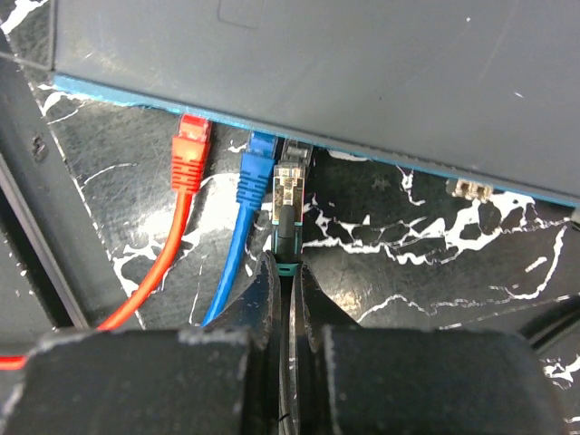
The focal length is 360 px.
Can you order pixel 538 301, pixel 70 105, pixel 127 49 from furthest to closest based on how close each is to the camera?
1. pixel 538 301
2. pixel 70 105
3. pixel 127 49

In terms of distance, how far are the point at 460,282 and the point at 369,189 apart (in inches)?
2.63

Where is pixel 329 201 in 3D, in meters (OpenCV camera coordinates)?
(0.017, -0.009, 0.166)

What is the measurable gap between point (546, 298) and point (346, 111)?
14.7 centimetres

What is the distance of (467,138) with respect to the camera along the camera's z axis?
116 mm

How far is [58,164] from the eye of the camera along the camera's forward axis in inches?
7.09

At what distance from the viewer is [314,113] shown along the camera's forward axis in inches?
4.50

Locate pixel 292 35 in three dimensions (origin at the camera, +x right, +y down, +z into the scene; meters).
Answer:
(0.000, -0.057, 0.108)

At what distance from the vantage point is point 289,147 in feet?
0.467

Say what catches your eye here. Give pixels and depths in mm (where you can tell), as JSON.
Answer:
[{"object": "red plug", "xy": [191, 149], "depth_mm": 141}, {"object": "blue plug", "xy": [256, 168], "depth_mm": 142}, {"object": "clear plug", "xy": [290, 186]}]

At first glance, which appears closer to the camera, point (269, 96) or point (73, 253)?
point (269, 96)

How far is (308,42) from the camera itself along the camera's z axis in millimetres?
109

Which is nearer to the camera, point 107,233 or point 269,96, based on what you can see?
point 269,96

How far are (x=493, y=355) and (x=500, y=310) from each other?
0.567ft

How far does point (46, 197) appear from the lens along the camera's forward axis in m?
0.184

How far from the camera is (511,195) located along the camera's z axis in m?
0.164

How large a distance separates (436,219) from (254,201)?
87 mm

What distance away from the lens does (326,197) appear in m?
0.165
